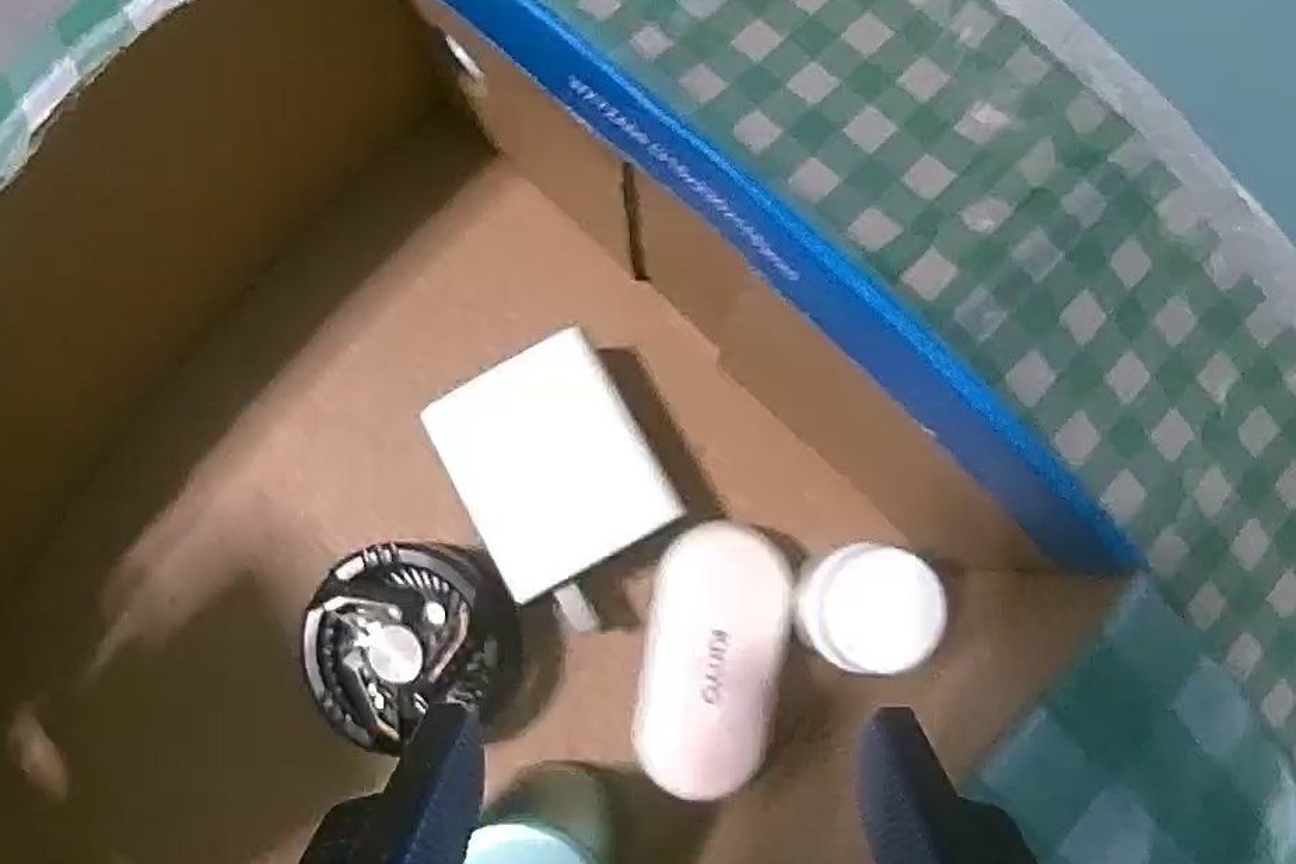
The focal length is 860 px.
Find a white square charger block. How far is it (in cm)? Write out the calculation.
Pixel: (559, 479)
Edges: (494, 368), (602, 561)
Apparent span = √((602 − 494)² + (561 − 368)²) = 221 px
True span ≈ 5.7 cm
Distance = focal length × true span / apparent span = 860 × 5.7 / 221 = 22.2 cm
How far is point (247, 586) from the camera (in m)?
0.241
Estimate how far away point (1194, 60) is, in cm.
48.4
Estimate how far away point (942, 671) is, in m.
0.180
